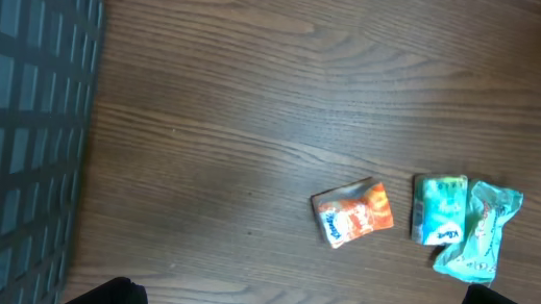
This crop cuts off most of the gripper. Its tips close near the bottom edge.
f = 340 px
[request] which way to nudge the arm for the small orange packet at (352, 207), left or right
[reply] right
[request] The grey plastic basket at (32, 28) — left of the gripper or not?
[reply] Yes
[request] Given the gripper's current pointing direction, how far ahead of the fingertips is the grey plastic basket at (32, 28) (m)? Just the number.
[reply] 0.132
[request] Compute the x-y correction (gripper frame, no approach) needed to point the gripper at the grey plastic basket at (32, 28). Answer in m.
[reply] 0.147 to the left and 0.065 up
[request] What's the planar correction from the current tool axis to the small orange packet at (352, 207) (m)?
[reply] 0.053 to the right and 0.104 down
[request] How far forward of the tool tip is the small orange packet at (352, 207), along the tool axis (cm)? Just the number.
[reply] 22.2
